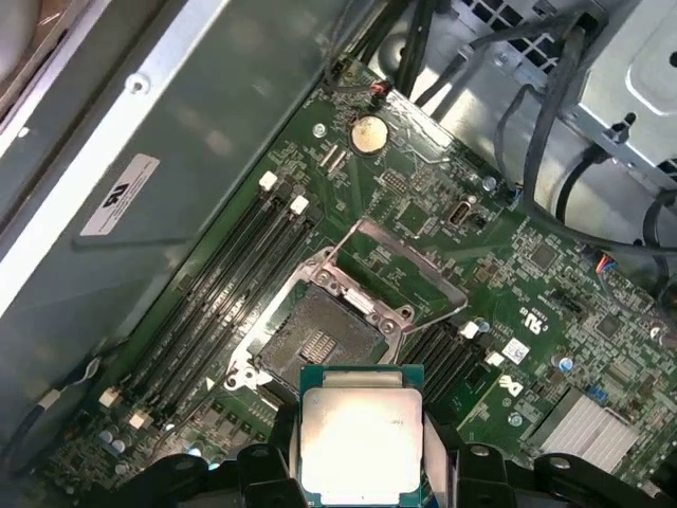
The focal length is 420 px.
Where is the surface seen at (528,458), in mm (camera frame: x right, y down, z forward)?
(117, 121, 253)

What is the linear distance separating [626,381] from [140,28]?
29.8cm

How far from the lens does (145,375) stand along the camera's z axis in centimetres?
24.2

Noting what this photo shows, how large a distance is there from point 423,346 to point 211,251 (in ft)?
0.44

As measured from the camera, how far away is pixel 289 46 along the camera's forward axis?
0.17m

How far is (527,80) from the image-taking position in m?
0.25

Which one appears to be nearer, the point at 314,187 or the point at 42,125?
the point at 42,125

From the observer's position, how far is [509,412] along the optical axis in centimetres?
25.1

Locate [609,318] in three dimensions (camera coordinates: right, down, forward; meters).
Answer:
(0.162, 0.034, 0.247)

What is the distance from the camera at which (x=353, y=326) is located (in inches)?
9.52

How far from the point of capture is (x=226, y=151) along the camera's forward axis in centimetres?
18.6

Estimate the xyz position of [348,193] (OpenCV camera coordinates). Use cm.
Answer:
(0.7, -3.8, 24.0)

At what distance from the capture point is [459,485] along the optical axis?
9.7 centimetres

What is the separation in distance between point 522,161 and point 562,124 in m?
0.03

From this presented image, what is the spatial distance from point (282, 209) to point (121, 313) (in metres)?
0.10

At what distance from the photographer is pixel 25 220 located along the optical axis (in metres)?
0.09

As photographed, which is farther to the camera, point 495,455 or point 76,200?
point 495,455

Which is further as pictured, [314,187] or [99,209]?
[314,187]

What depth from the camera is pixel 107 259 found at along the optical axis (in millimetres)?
150

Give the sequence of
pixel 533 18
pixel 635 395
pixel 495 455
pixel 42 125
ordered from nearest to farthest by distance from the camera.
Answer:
1. pixel 42 125
2. pixel 495 455
3. pixel 533 18
4. pixel 635 395

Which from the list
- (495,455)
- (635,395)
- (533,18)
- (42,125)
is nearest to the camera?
(42,125)

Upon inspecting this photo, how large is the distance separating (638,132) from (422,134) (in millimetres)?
106
